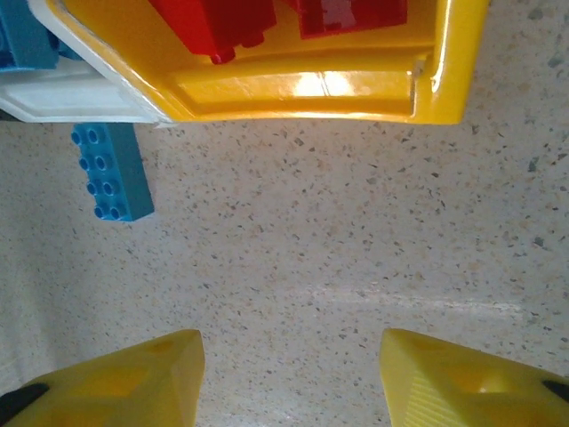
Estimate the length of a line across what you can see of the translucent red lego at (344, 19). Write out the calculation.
Physical span ≈ 3.1 cm
Endpoints: (300, 19), (406, 19)
Span in pixels = 406 - 300 = 106 px
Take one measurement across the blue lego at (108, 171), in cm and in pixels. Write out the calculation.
Physical span ≈ 3.5 cm
Endpoints: (88, 177), (141, 163)
Span in pixels = √((141 - 88)² + (177 - 163)²) = 55 px
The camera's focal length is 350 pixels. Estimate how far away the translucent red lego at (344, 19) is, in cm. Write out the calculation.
Distance = focal length × physical span / span in pixels = 350 × 3.1 / 106 = 10.2 cm
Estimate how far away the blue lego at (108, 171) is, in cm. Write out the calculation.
Distance = focal length × physical span / span in pixels = 350 × 3.5 / 55 = 22.3 cm
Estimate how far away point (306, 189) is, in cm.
17.9
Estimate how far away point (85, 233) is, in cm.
28.3
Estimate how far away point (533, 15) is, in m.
0.117
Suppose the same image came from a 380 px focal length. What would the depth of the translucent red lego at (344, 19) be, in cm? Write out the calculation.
Distance = focal length × physical span / span in pixels = 380 × 3.1 / 106 = 11.1 cm
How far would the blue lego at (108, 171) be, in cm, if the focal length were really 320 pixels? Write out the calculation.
Distance = focal length × physical span / span in pixels = 320 × 3.5 / 55 = 20.4 cm
